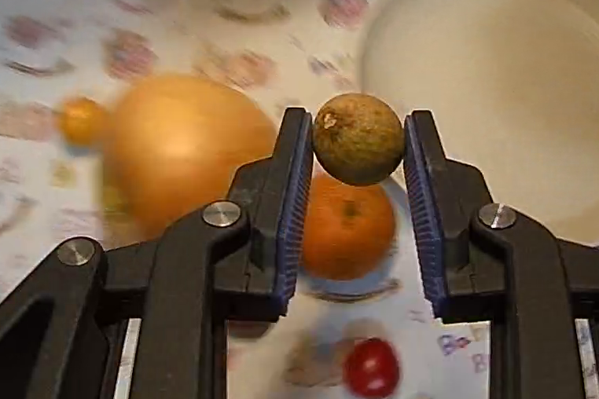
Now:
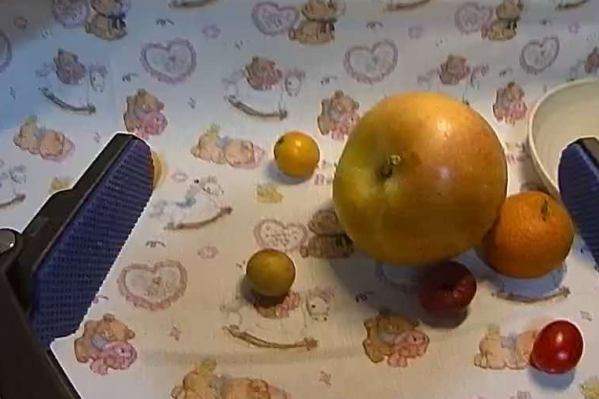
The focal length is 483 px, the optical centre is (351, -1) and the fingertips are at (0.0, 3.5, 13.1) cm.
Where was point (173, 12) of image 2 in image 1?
out of view
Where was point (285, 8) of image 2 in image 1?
out of view
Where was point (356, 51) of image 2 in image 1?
out of view
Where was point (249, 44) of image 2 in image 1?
out of view
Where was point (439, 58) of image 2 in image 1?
out of view
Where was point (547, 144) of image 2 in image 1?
[391, 54]
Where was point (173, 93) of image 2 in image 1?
out of view
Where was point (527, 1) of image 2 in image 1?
out of view
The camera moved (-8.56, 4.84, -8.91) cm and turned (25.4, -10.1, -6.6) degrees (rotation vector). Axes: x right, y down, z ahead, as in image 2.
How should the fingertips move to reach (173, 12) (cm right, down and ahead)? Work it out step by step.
Same point in image 1: out of view, so can't triangulate
Depth ≈ 28.0 cm
Right of the camera ≈ -10.9 cm
Down from the camera ≈ 0.8 cm
From the fingertips = (right, down, depth) - fingertips = (-10.9, 0.8, 28.0) - (0.0, 3.5, 13.1) = (-10.9, -2.7, 14.9) cm
Between the fingers? no
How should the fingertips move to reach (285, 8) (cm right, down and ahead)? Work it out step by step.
Same point in image 1: out of view, so can't triangulate
Depth ≈ 29.2 cm
Right of the camera = (x - centre x) × depth / focal length = (285 - 351) × 29.2 / 483 = -4.0 cm
Down from the camera = (y - centre y) × depth / focal length = (8 - (-1)) × 29.2 / 483 = 0.5 cm
From the fingertips = (right, down, depth) - fingertips = (-4.0, 0.5, 29.2) - (0.0, 3.5, 13.1) = (-4.0, -3.0, 16.1) cm
Between the fingers? no
